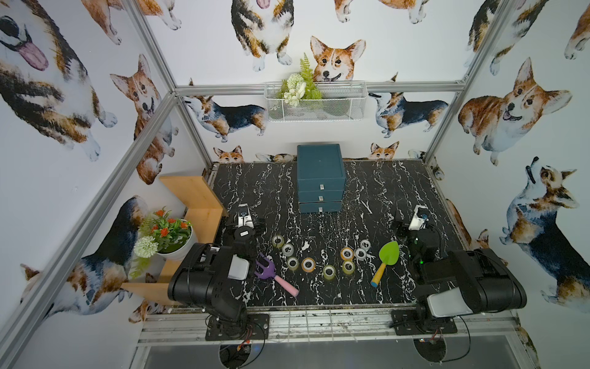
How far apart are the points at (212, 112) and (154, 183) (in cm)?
40.5
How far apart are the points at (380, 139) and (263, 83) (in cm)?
62.5
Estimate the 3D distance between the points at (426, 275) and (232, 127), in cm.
99.2
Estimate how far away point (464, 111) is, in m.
0.999
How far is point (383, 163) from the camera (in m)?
1.237
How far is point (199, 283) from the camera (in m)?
0.454
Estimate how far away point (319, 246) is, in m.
0.935
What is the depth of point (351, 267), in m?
0.875
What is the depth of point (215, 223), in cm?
92.6
